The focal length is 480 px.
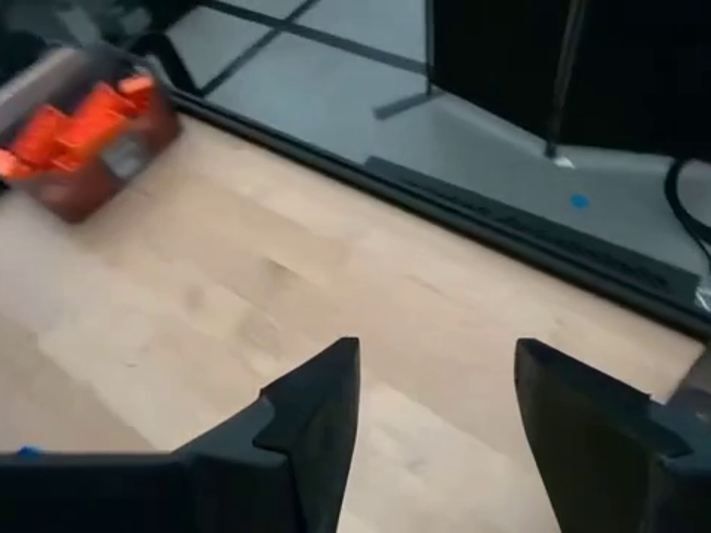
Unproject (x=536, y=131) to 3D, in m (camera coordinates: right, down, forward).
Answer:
(0.608, -0.453, 1.550)

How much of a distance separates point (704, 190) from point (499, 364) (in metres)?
1.376

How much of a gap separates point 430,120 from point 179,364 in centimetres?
151.0

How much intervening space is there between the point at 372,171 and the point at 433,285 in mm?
143

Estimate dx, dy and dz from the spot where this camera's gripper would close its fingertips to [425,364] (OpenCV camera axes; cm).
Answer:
(3.9, 6.3, 28.8)

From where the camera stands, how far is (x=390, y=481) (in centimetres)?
35.4

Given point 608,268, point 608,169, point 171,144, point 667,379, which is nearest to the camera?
point 667,379

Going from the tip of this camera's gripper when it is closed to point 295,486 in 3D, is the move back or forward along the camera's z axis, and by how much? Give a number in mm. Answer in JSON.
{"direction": "back", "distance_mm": 49}

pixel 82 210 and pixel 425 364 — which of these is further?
pixel 82 210

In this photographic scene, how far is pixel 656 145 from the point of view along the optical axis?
1.374 m

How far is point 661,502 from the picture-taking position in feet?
0.178

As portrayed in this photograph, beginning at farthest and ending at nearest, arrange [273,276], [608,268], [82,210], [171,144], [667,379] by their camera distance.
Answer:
[171,144]
[82,210]
[273,276]
[608,268]
[667,379]

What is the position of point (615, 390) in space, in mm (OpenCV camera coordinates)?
(42, 20, 74)

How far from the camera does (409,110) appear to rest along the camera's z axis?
179.7 cm

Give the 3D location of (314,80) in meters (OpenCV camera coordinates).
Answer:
(-0.163, -0.765, 1.990)

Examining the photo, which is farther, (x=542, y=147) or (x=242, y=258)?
(x=542, y=147)

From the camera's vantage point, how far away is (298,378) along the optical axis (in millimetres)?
81

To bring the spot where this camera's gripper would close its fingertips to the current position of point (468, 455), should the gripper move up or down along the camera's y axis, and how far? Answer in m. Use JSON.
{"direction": "down", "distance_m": 0.123}

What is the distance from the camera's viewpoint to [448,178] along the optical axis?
158.9cm

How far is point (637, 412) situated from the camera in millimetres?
65

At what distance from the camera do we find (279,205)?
518mm

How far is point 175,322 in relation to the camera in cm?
46.4

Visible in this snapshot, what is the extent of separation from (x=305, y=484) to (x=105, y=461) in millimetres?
34

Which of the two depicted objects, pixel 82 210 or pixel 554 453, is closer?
pixel 554 453

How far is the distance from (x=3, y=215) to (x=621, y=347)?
671 mm

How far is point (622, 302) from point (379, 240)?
8.90 inches

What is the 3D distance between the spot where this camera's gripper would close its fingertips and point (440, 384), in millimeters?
291
